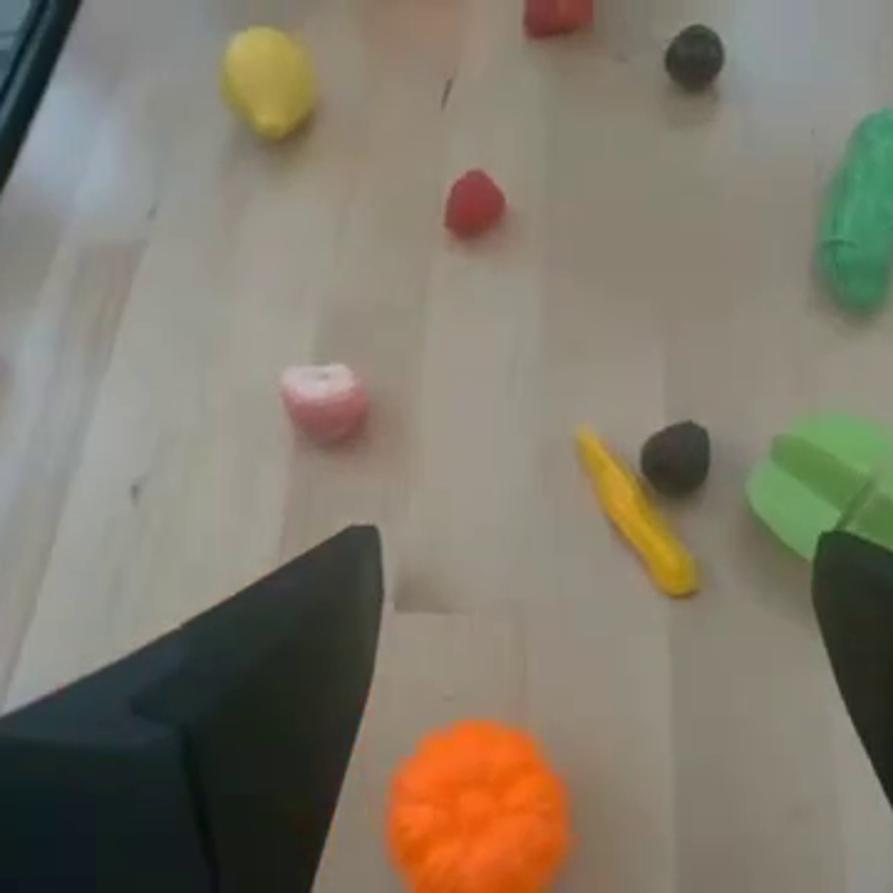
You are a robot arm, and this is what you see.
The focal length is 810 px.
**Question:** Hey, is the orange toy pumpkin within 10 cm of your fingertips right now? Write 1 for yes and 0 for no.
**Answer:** 0

